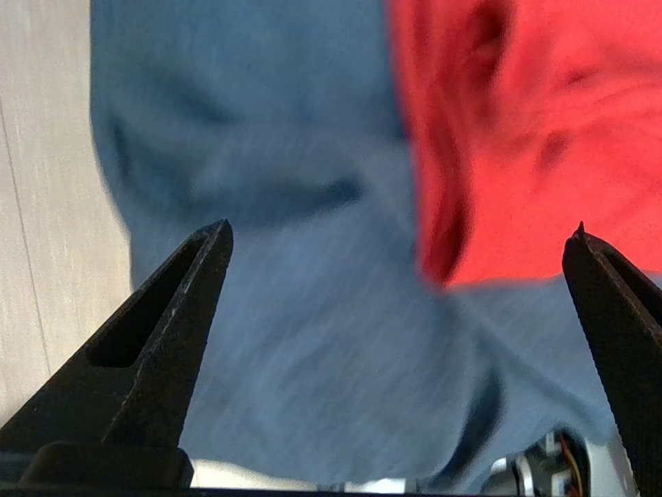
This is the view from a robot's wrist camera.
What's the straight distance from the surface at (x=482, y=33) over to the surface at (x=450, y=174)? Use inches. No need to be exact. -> My estimate is 2in.
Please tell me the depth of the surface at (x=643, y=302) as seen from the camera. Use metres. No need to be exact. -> I'd estimate 0.09m.
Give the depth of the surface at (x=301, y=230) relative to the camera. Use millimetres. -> I'd estimate 178mm.
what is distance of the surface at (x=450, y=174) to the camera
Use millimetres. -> That's 171mm.
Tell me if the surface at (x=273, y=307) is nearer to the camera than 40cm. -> Yep
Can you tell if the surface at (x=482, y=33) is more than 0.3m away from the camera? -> Nope
